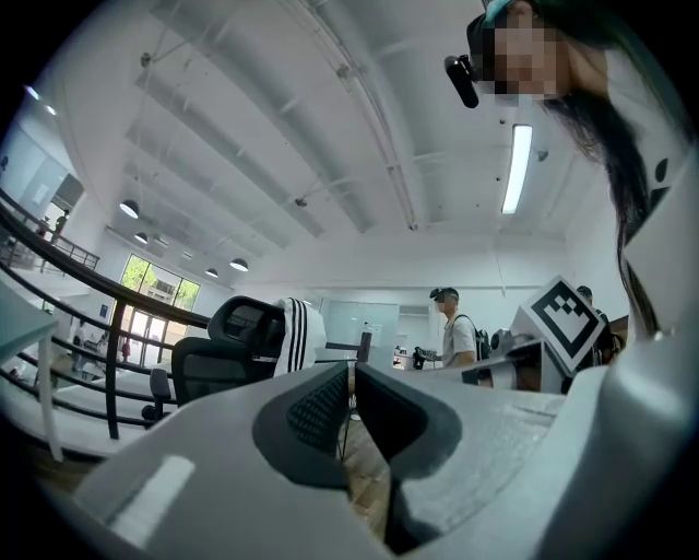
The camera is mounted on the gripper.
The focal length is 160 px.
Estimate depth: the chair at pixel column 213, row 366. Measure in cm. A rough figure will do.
36 centimeters
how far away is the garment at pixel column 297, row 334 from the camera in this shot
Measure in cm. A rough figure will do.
48 centimeters
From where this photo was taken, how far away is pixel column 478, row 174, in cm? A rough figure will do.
179 centimeters
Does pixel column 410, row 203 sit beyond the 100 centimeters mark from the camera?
Yep
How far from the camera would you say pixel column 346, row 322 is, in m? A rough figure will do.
5.00 meters
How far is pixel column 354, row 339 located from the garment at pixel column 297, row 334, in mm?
4496 millimeters
